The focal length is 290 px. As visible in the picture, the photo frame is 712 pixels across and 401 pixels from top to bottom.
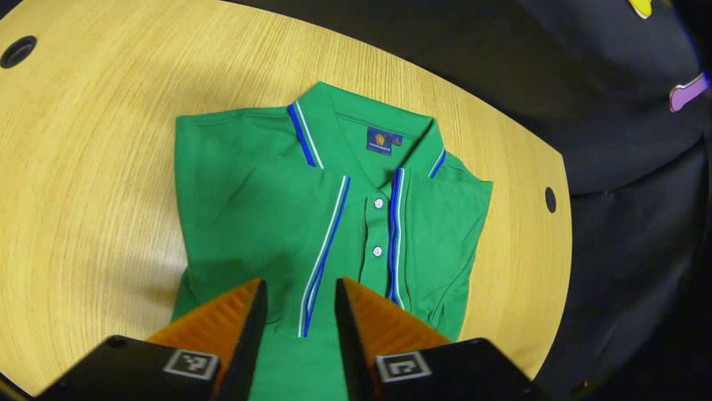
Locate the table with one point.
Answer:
(40, 202)

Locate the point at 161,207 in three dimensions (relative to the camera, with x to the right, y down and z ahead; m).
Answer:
(-0.133, 0.009, 0.161)

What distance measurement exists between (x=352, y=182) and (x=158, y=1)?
31.9cm

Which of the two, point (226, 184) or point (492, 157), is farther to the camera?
point (492, 157)

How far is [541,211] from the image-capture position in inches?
15.55

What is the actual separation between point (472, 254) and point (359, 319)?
0.207 metres

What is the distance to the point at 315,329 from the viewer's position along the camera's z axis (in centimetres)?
19.0

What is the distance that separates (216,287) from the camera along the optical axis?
0.167 meters

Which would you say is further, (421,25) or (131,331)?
(421,25)

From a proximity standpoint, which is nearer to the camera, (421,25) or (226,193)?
(226,193)

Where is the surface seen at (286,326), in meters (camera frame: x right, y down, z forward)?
(-0.047, 0.107, 0.184)

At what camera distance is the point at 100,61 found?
0.469ft

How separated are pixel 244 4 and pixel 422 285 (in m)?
0.383

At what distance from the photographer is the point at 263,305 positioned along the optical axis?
0.136 meters

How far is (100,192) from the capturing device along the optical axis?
138mm

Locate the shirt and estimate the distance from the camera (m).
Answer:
(269,211), 0.197 m

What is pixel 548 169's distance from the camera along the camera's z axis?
45.2cm

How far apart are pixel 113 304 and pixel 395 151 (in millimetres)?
280

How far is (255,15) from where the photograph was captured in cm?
23.2
